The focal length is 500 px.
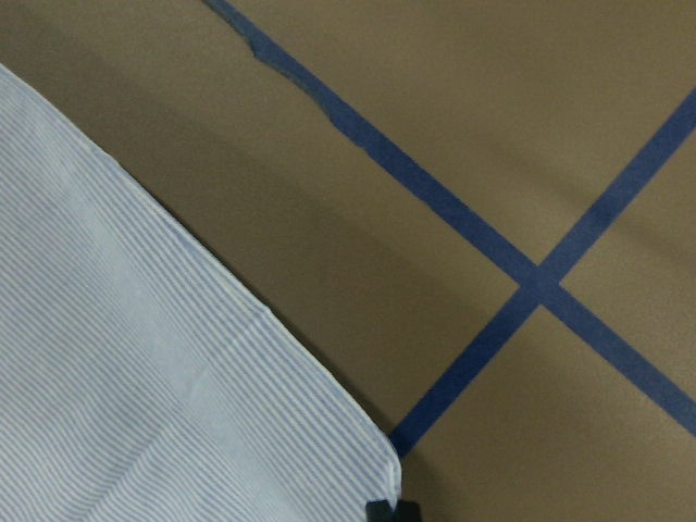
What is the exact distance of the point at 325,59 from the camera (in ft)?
0.651

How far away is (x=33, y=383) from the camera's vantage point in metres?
0.204

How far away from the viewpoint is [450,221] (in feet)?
0.640

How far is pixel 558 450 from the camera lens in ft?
0.632

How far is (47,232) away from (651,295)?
240 mm

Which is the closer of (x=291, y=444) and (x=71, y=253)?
(x=291, y=444)

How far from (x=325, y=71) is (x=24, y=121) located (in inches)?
4.91

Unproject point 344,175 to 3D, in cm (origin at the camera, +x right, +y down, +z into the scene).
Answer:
(-0.2, -3.3, 19.8)

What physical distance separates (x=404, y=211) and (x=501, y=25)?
8.1cm

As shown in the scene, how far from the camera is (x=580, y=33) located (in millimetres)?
192

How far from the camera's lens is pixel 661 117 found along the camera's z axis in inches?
7.47

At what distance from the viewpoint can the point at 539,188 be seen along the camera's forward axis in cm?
19.3

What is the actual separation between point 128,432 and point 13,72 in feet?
0.508

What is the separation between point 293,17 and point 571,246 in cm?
14.1

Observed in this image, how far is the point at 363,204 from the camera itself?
0.197 meters

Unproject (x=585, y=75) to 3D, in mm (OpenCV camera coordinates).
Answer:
(90, -70, 191)

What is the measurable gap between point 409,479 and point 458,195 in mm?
112

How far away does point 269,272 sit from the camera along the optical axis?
200mm

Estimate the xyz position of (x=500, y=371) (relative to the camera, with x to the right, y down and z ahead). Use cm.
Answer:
(5.8, 4.3, 19.4)

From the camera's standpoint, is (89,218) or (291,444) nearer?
(291,444)
